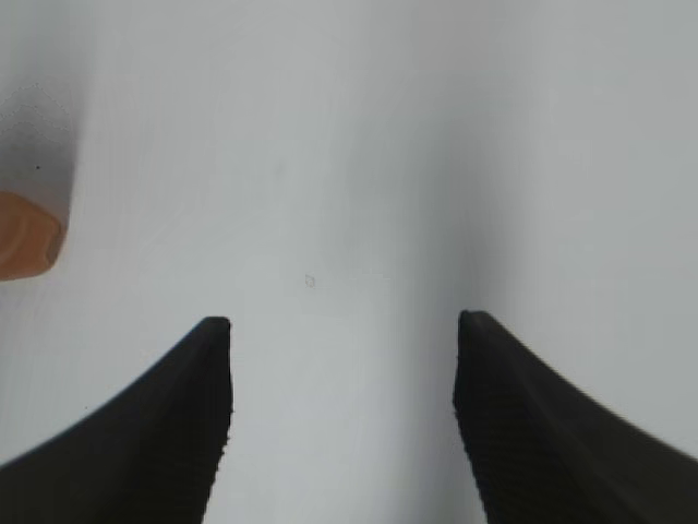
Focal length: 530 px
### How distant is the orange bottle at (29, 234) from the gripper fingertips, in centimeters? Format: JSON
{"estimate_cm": 28.6}

